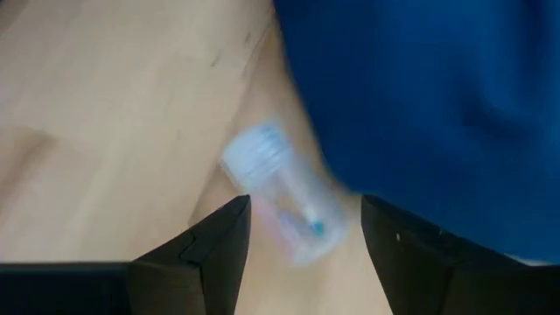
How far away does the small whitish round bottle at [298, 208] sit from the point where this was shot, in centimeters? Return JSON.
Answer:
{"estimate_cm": 15.0}
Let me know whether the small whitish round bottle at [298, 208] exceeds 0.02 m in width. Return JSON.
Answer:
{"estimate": true}
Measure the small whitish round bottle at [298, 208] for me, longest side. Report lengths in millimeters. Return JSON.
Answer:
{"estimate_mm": 77}
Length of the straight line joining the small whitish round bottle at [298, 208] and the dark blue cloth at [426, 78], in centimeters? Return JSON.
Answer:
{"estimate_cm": 8.5}
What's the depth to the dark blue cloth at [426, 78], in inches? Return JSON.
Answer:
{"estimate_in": 4.0}
